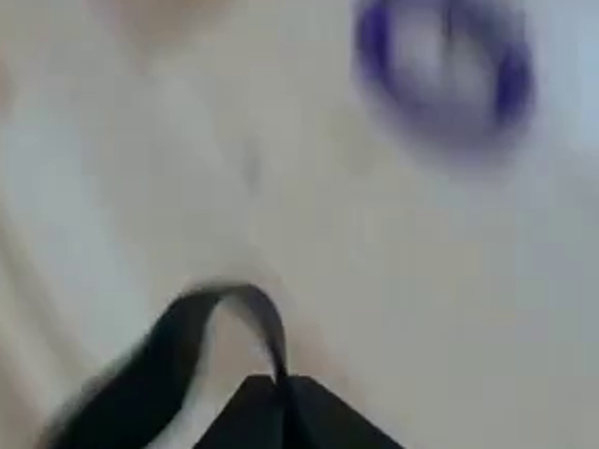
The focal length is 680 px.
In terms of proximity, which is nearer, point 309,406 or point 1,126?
point 309,406

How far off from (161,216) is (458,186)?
0.314 feet

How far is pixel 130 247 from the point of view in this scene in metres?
0.231

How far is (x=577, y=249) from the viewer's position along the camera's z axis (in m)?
0.202

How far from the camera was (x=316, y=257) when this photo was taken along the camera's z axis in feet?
0.713

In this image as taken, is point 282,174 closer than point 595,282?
No

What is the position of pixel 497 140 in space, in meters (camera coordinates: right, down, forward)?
(0.057, -0.024, 0.208)

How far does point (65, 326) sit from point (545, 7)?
18.3 cm

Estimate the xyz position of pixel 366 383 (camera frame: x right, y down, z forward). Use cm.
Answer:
(2.0, 4.9, 21.2)

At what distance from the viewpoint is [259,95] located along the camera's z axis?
0.735 ft

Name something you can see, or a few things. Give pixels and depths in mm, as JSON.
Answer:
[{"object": "black clip", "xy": [155, 399], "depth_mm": 226}]

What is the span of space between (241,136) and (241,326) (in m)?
0.062

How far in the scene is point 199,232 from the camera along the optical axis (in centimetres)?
22.6

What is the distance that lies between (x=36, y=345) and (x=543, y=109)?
0.604 feet

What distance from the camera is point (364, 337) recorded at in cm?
21.3

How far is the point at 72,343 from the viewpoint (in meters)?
0.233

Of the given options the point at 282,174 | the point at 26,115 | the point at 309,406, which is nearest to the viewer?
the point at 309,406

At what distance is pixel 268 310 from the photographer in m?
0.220
